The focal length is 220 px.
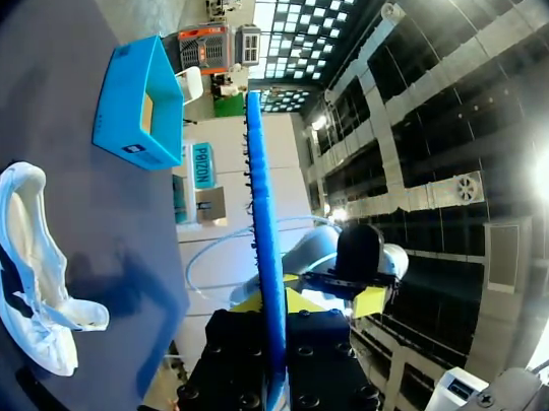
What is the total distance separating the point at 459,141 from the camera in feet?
9.276

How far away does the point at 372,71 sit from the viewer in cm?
452.8

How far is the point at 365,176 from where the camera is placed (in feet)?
18.632

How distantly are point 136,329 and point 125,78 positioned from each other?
0.646 metres

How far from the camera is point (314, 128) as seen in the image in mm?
7653

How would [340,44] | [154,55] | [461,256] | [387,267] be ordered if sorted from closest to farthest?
[387,267]
[154,55]
[461,256]
[340,44]

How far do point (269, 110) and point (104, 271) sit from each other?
26.997 feet

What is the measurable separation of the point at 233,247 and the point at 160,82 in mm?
1903

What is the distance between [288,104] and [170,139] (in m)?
7.824

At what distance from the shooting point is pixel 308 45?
538.5 centimetres

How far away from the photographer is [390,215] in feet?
16.258

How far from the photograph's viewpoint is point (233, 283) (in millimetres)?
2175

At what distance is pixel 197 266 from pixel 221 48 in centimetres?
288.8

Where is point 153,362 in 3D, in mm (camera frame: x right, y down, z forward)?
(-366, 466, 433)

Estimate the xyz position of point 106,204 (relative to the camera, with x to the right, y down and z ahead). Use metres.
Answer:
(-0.414, -0.003, 0.410)

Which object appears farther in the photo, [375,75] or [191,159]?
[375,75]

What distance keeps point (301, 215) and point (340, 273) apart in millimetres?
2191

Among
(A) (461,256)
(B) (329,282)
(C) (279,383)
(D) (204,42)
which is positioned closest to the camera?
(C) (279,383)

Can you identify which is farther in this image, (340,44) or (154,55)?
(340,44)

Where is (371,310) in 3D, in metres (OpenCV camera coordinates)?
(0.091, 0.099, 0.171)

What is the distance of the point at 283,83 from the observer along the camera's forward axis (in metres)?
7.121

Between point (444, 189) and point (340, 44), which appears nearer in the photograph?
point (444, 189)

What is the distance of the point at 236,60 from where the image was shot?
106.63 inches
